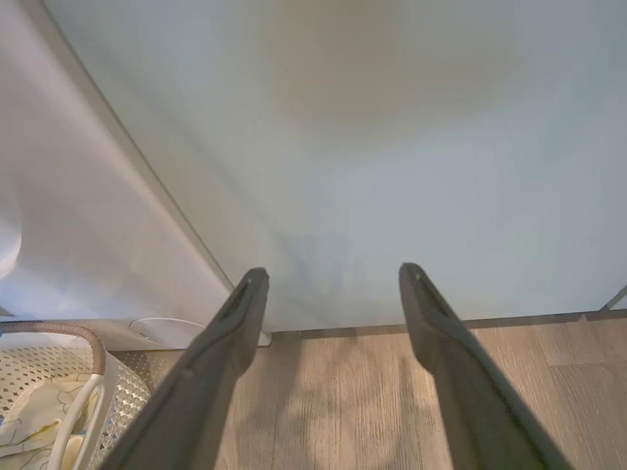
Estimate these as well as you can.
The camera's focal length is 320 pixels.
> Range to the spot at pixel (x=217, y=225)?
roughly 24.8 centimeters
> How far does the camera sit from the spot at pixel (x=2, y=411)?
roughly 48.1 centimeters
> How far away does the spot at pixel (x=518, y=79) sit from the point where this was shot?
roughly 15.2 centimeters
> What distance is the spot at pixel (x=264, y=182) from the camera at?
roughly 21.2 centimeters
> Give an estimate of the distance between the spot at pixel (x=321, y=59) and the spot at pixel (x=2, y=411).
roughly 68.0 centimeters
